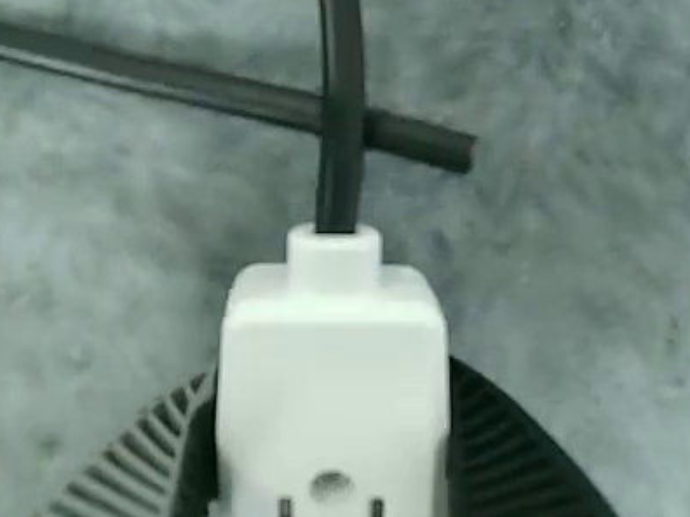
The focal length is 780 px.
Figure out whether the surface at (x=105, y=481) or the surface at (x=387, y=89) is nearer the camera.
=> the surface at (x=105, y=481)
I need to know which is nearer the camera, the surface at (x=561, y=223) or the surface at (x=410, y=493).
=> the surface at (x=410, y=493)
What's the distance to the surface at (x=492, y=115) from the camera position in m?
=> 0.127 m
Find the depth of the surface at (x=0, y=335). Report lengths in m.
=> 0.117 m
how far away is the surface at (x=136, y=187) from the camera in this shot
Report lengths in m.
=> 0.116 m
